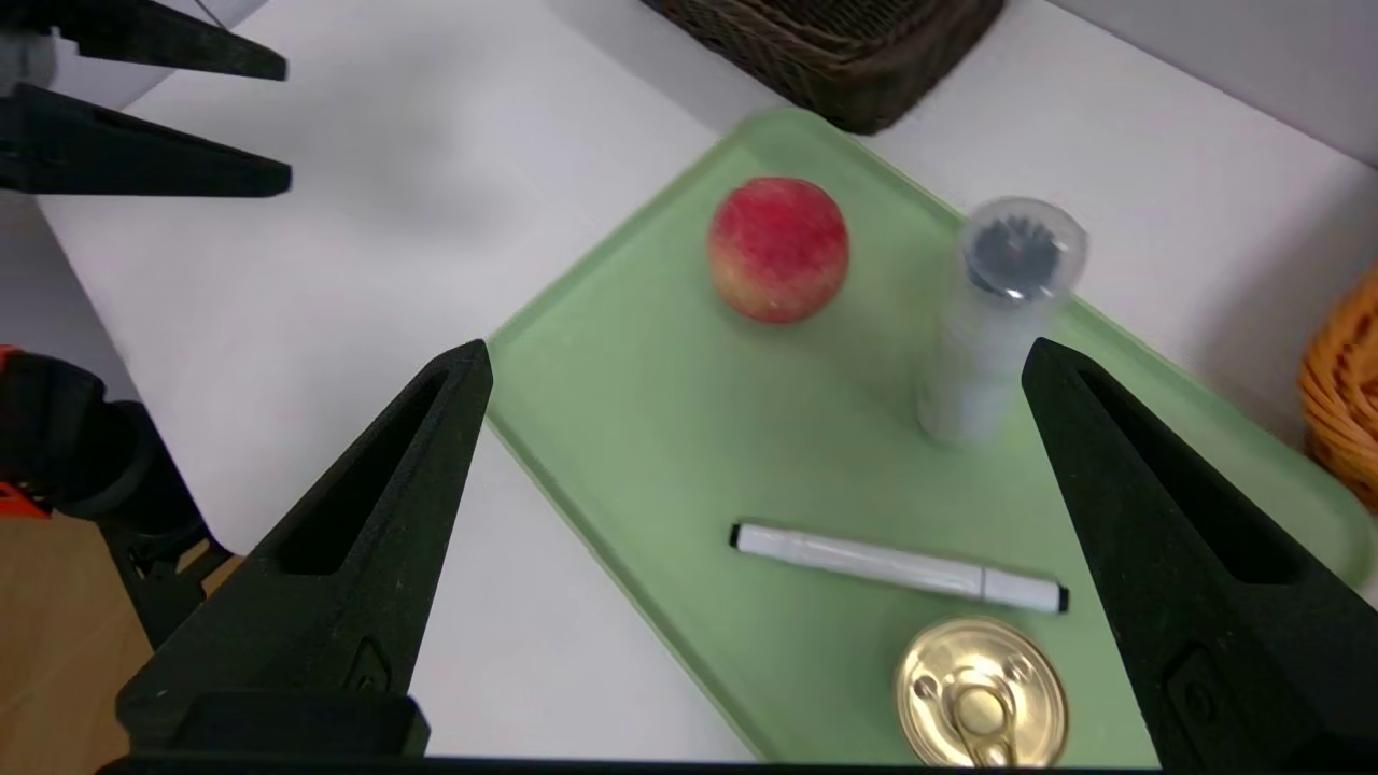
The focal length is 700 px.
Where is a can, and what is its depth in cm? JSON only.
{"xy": [978, 685], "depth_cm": 27.9}
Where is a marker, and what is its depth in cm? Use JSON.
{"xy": [877, 563], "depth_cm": 32.2}
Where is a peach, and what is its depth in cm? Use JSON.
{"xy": [777, 233], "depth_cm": 33.2}
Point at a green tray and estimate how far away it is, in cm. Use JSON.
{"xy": [686, 418], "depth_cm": 38.1}
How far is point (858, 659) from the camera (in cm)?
32.2
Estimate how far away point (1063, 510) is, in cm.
32.9
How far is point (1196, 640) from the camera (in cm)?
7.4
